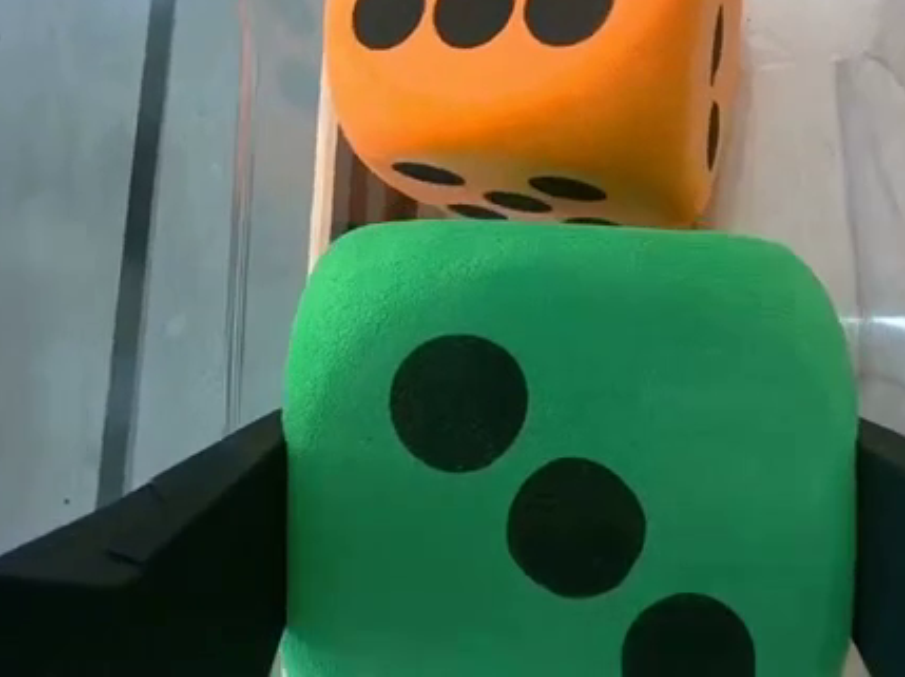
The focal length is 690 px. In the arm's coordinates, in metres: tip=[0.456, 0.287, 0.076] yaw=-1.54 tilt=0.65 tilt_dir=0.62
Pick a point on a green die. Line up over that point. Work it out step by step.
Green die: pixel (568, 469)
Going straight down, the gripper lands at: (560, 423)
Error right in the image ≈ 0.009 m
Error up in the image ≈ -0.005 m
Image right, in the arm's axes = (cos(yaw), sin(yaw)) = (cos(-1.54), sin(-1.54)) = (0.031, -1.000)
Image up, in the arm's axes = (-sin(yaw), cos(yaw)) = (1.000, 0.031)
Move = error right × image right + error up × image up = 0.009 × (0.031, -1.000) + (-0.005) × (1.000, 0.031) = (-0.005, -0.009) m
Goal = tip + move = (0.456, 0.287) + (-0.005, -0.009) = (0.451, 0.278) m
Length of the move = √((-0.005)² + (-0.009)²) = 0.010 m
Lined up before moving (within 0.02 m)? 0.010 < 0.02, so yes
